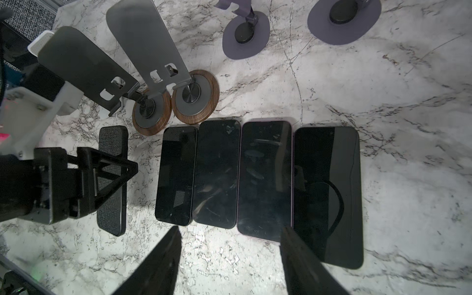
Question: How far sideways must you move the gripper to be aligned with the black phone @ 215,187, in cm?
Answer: 1.7 left

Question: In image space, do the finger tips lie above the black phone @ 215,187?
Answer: no

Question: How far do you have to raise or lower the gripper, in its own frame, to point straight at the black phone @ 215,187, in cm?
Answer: 7.9 down

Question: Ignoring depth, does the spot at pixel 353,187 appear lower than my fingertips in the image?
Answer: no

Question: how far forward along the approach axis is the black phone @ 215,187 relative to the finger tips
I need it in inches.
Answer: 5.0

